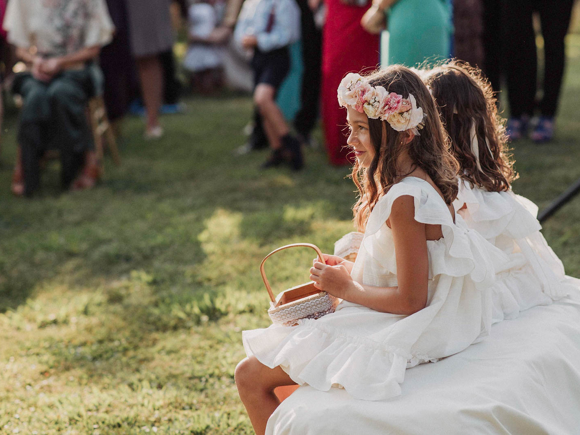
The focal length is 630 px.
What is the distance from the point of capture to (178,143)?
6.62 m

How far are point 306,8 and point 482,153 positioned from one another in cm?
396

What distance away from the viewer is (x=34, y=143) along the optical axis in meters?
4.83

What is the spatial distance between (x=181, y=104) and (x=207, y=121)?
158 cm

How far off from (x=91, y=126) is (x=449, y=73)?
13.3 feet

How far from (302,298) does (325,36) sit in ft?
11.6

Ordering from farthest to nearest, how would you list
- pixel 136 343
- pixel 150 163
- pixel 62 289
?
pixel 150 163, pixel 62 289, pixel 136 343

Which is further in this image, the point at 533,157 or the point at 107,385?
the point at 533,157

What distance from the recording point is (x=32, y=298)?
10.4ft

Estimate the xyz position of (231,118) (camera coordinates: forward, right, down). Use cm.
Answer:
(798, -74, -126)

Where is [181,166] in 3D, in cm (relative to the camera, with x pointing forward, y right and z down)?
(566, -98, -46)

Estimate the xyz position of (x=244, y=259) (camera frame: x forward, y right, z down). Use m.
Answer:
(3.48, -0.25, 0.23)

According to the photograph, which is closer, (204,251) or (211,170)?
(204,251)

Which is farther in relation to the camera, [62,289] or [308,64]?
[308,64]

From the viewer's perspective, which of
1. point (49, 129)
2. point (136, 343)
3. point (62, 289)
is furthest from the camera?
point (49, 129)

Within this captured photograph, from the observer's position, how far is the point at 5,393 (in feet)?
7.63

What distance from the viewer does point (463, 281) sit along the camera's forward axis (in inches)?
67.0

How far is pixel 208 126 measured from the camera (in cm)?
747

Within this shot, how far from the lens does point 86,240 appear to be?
12.9ft

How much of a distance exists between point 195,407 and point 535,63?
14.5 ft

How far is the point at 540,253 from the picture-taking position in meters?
2.14

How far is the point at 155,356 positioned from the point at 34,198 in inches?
111

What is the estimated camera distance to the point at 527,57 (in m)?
5.28
